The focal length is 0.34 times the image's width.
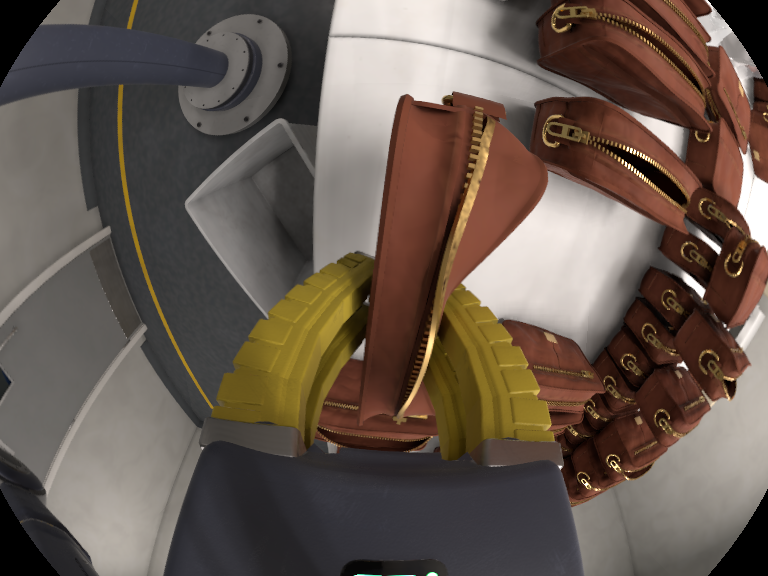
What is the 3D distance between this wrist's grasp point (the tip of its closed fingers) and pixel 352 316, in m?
0.024

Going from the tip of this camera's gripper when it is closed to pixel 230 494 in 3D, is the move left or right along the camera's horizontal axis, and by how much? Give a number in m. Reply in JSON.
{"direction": "left", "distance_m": 0.033}

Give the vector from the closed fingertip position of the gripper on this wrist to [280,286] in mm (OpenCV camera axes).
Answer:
(-379, -9, 752)

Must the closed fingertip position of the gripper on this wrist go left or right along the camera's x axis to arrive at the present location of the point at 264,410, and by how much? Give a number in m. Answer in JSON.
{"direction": "left", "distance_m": 0.033}

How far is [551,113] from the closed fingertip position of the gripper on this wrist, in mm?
202

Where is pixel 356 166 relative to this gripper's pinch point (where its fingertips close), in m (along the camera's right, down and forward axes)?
(-0.030, -0.125, 0.094)

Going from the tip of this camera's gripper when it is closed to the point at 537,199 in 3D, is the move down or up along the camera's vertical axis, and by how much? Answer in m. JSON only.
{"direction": "up", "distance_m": 0.032}

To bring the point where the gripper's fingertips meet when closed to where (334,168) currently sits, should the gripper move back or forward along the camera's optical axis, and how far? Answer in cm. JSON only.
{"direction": "forward", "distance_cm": 9.5}

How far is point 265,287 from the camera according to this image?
2.686 ft

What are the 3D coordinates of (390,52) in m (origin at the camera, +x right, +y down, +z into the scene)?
(0.006, -0.221, 0.175)

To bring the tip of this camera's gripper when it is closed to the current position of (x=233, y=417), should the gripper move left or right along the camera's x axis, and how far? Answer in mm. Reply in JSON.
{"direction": "left", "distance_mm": 40}

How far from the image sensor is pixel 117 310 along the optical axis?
116.7 cm

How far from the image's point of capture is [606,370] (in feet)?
1.151

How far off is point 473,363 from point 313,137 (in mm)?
772

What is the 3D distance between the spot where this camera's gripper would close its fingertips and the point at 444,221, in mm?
75

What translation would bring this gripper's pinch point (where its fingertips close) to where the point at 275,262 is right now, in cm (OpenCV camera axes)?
(-40.9, -9.9, 77.2)

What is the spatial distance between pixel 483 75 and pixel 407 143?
21.7 cm

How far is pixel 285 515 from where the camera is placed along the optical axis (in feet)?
0.109

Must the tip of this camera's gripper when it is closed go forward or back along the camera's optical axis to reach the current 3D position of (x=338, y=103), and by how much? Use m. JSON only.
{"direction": "forward", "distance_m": 0.058}

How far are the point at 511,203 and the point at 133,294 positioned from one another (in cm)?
227.0
